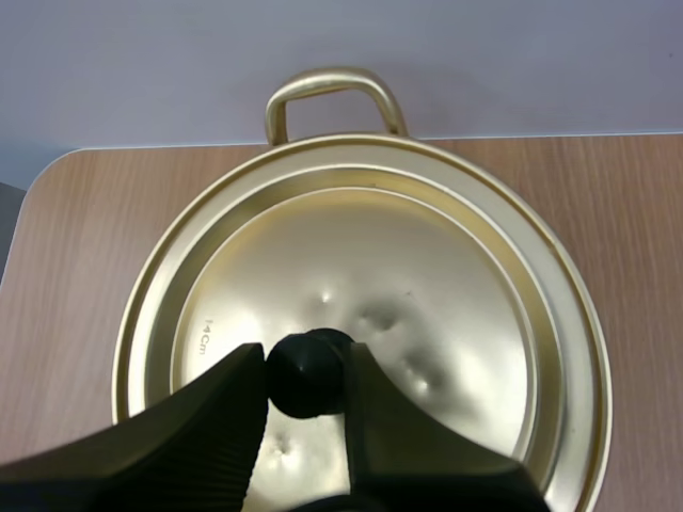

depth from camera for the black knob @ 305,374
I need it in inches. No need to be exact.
5 inches

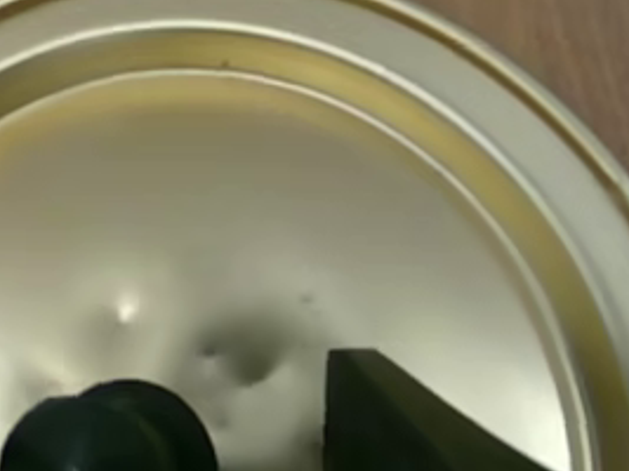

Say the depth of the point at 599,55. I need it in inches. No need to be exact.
9 inches

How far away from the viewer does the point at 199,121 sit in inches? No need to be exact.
6 inches

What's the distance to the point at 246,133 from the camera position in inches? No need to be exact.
6 inches

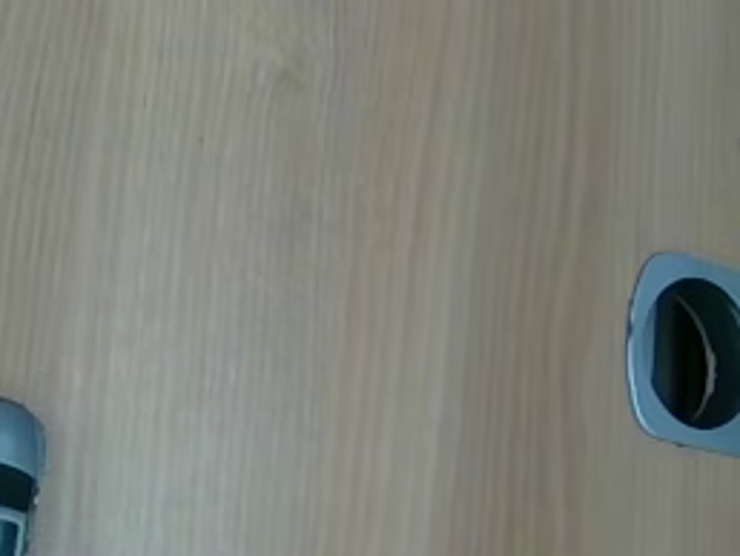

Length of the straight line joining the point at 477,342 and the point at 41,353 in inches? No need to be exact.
6 inches

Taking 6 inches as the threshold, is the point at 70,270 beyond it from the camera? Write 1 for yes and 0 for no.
1

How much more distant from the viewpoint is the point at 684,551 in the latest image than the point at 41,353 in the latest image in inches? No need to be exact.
4 inches

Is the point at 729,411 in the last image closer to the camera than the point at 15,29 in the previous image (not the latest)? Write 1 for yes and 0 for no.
0

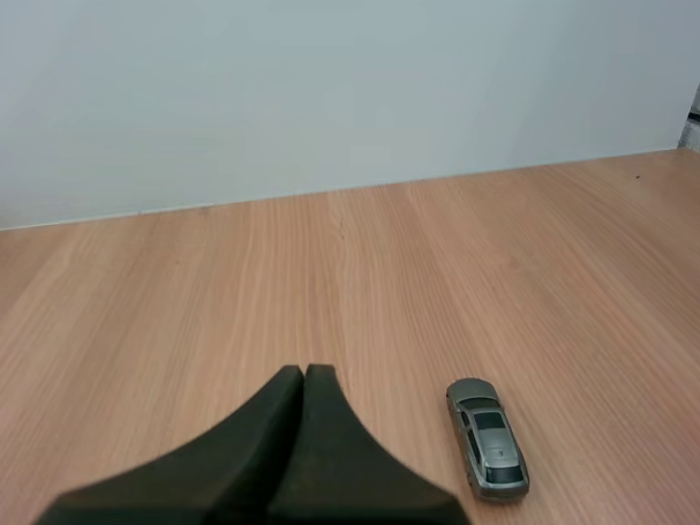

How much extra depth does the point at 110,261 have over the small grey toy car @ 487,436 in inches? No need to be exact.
8 inches

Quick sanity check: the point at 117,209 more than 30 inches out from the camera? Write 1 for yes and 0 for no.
0

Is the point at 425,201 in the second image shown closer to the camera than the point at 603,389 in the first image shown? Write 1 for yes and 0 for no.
0

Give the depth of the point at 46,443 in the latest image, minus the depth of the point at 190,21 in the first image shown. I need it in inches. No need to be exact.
4 inches

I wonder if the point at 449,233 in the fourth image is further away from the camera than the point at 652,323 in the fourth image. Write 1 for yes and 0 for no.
1

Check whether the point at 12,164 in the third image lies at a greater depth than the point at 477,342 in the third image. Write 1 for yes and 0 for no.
0

